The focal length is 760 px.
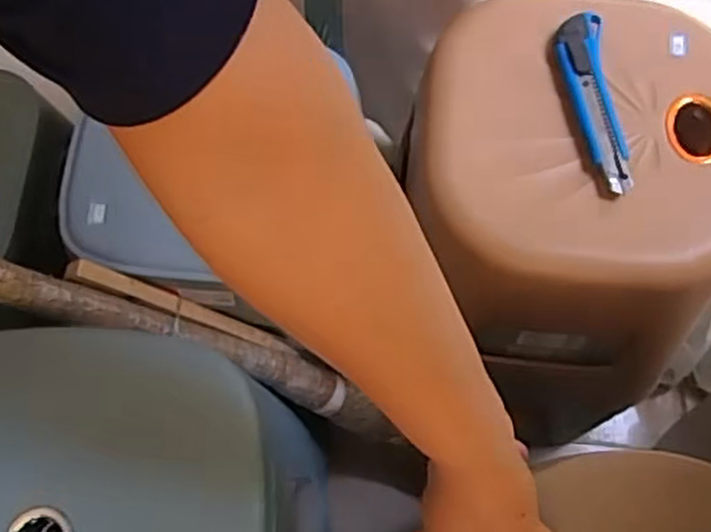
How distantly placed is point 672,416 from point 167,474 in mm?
779

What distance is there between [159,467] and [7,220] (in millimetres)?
303

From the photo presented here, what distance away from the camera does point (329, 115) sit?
295 mm

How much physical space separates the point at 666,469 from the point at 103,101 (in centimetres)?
40.4

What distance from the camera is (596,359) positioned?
29.06 inches

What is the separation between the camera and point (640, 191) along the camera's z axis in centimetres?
59.0

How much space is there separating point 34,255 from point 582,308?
535mm

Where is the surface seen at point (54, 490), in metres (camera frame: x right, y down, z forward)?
(-0.253, 0.189, 0.641)

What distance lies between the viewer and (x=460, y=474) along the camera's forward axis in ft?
1.314

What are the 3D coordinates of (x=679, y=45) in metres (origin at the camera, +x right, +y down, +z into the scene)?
(0.271, -0.185, 0.639)

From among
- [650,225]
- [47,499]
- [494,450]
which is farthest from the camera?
[47,499]

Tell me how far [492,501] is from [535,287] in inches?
9.96

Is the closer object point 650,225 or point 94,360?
point 650,225

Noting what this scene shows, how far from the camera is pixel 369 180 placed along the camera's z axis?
0.311 metres

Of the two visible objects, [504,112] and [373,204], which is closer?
[373,204]

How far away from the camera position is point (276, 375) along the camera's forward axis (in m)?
0.766

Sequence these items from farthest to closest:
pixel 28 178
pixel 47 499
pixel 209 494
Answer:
1. pixel 28 178
2. pixel 209 494
3. pixel 47 499

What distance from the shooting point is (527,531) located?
1.438ft

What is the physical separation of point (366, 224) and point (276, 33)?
0.082 metres

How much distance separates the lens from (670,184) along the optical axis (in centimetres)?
59.7

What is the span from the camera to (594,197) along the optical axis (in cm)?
58.8

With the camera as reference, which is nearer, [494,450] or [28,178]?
[494,450]

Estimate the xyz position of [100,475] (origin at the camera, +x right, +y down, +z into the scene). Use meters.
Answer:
(-0.225, 0.185, 0.672)
